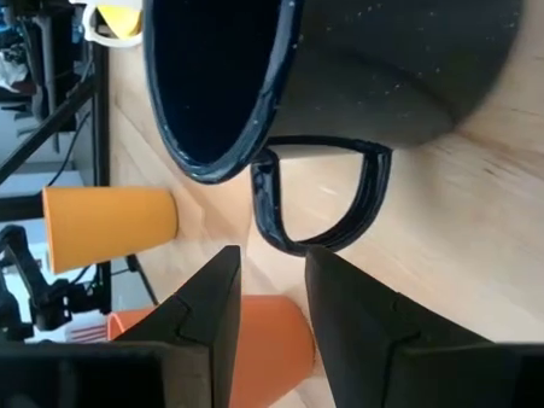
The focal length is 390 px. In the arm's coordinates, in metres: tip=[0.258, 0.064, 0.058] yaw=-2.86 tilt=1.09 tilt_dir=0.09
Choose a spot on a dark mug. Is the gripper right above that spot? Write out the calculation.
Dark mug: pixel (308, 63)
Where the gripper would land: (451, 225)
Error right in the picture ≈ 0.012 m (measured in the arm's xy plane; from this camera angle, the point appears left of the landing spot)
Error up in the picture ≈ 0.051 m
Picture right, in the arm's axes = (cos(yaw), sin(yaw)) = (cos(-2.86), sin(-2.86)) = (-0.961, -0.278)
Picture up, in the arm's axes = (-sin(yaw), cos(yaw)) = (0.278, -0.961)
Move = error right × picture right + error up × picture up = 0.012 × (-0.961, -0.278) + 0.051 × (0.278, -0.961) = (0.003, -0.052) m
Goal = tip + move = (0.258, 0.064) + (0.003, -0.052) = (0.261, 0.012) m
Distance to move = √(0.003² + (-0.052)²) = 0.052 m
Lined up (within 0.02 m)? 0.052 ≥ 0.02, so no
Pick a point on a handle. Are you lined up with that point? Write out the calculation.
Handle: pixel (356, 221)
Where the gripper would land: (451, 225)
Error right in the picture ≈ -0.016 m
Error up in the picture ≈ 0.002 m
Picture right, in the arm's axes = (cos(yaw), sin(yaw)) = (cos(-2.86), sin(-2.86)) = (-0.961, -0.278)
Picture up, in the arm's axes = (-sin(yaw), cos(yaw)) = (0.278, -0.961)
Move = error right × picture right + error up × picture up = -0.016 × (-0.961, -0.278) + 0.002 × (0.278, -0.961) = (0.016, 0.003) m
Goal = tip + move = (0.258, 0.064) + (0.016, 0.003) = (0.274, 0.067) m
Distance to move = √(0.016² + 0.003²) = 0.016 m
Lined up (within 0.02 m)? 0.016 < 0.02, so yes
